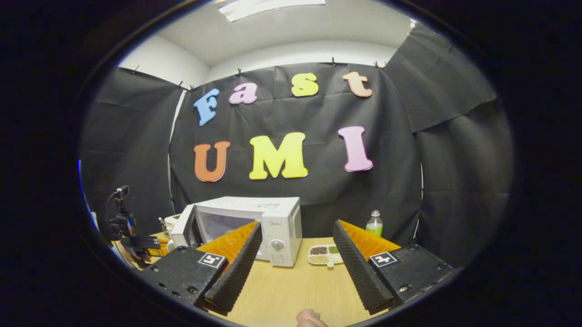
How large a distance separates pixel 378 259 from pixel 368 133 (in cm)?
87.5

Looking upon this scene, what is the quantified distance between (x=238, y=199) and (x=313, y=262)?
48.2 cm

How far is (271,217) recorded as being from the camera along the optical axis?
1.319 ft

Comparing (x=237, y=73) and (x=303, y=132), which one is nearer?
(x=303, y=132)

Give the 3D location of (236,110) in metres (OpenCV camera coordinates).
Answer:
(-0.410, -0.462, 0.936)

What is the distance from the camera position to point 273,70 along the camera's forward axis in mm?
929

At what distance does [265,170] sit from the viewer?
865 mm

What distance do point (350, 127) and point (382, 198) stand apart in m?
0.52

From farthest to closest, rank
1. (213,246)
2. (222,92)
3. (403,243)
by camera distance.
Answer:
1. (222,92)
2. (403,243)
3. (213,246)

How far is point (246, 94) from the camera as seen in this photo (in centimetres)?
94.1

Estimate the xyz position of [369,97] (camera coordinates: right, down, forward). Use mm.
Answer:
(536, -538, 810)

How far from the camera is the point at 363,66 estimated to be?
2.772 ft

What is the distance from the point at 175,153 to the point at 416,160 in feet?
5.87

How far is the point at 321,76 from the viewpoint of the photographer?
2.917 feet

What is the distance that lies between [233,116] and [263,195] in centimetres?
65.3

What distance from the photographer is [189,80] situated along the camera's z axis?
101.4 centimetres

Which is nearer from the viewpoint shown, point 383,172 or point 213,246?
point 213,246

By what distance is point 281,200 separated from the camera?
625 millimetres

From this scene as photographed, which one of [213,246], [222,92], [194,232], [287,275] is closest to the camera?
[213,246]

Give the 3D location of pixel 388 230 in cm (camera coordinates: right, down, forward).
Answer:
(61.4, 46.5, 70.5)

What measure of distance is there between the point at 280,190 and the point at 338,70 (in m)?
1.12

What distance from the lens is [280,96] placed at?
0.91 meters

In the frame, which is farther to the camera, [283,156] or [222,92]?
[222,92]
